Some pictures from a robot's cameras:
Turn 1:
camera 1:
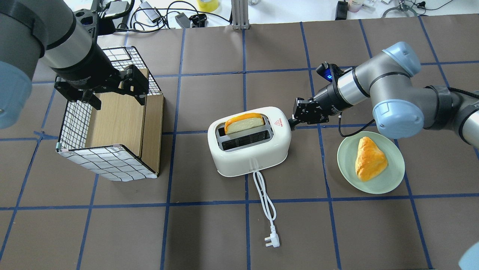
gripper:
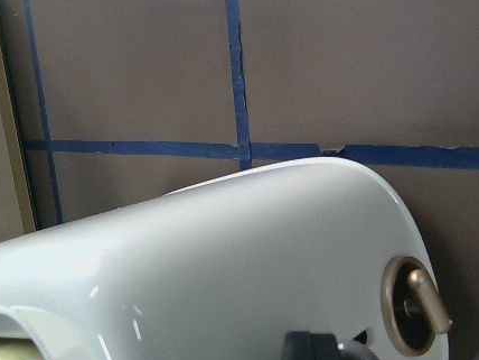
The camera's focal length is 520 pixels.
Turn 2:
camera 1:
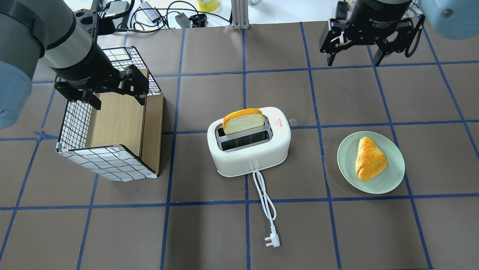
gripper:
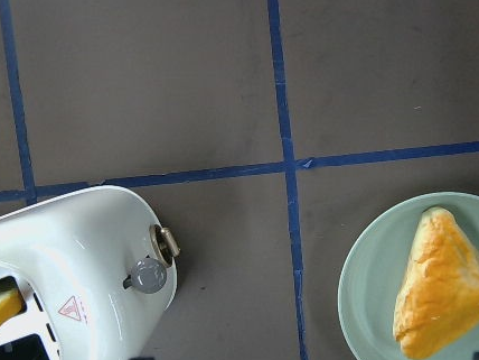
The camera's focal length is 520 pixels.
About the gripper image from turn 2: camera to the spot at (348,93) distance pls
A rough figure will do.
19 in
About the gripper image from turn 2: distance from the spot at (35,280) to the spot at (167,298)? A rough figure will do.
5 in
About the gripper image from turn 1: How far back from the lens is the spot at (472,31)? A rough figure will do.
8 in
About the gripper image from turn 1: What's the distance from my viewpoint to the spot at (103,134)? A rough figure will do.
16 in
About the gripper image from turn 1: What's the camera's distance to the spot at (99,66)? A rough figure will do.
16 in
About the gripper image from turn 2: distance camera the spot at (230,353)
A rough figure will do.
20 in
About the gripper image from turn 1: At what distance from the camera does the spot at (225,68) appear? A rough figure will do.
12 in
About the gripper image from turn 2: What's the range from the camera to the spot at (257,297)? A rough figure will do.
20 in
